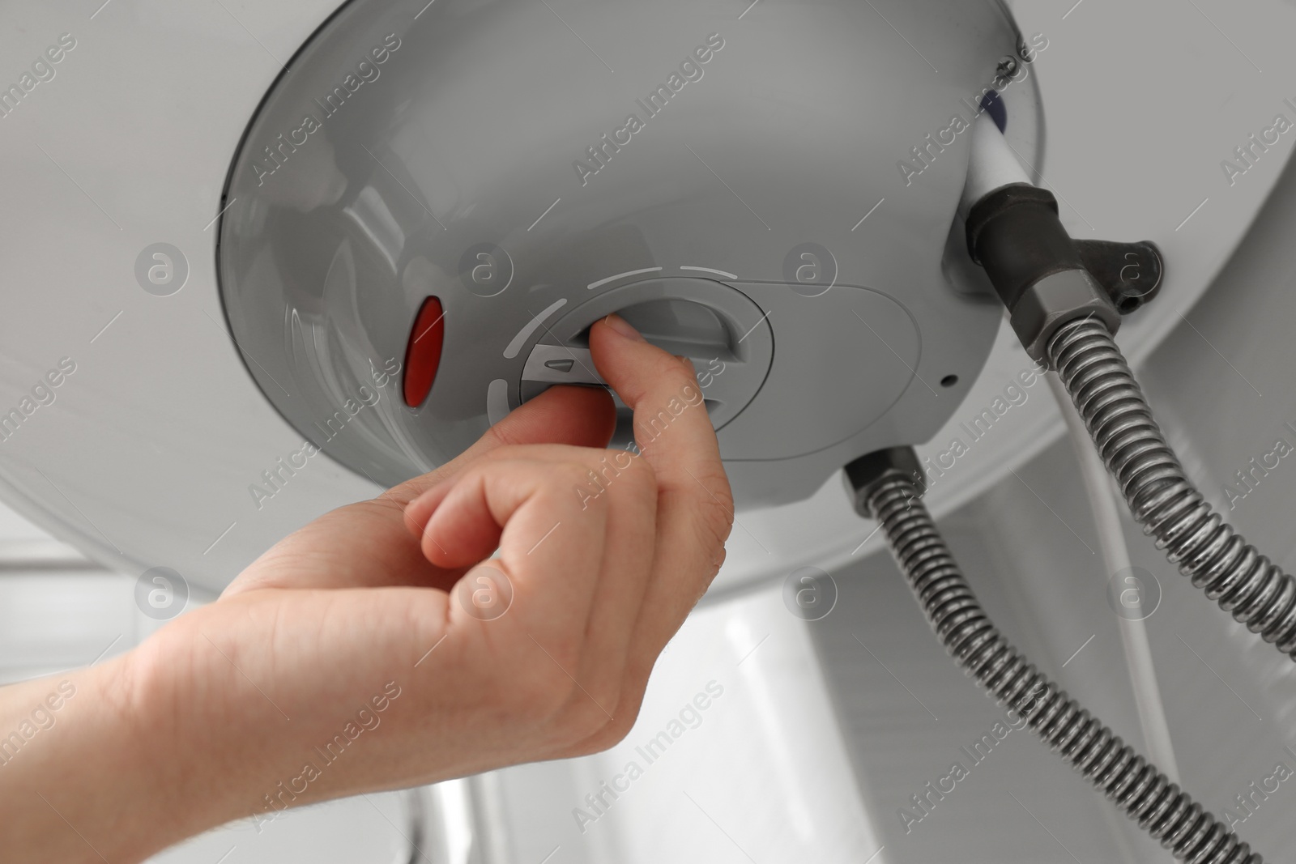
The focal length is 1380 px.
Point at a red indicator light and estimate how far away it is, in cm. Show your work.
Position in the image: (424, 351)
Edge pixels: (412, 407), (434, 297)
Size in the image = sqrt((434 - 412)**2 + (407 - 297)**2) = 112 px
True size ~ 3.3 cm
Distance from the camera = focal length * true size / size in the image = 1380 * 3.3 / 112 = 40.7 cm
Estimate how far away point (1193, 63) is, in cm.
39.4
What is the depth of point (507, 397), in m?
0.426
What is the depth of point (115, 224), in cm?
37.9
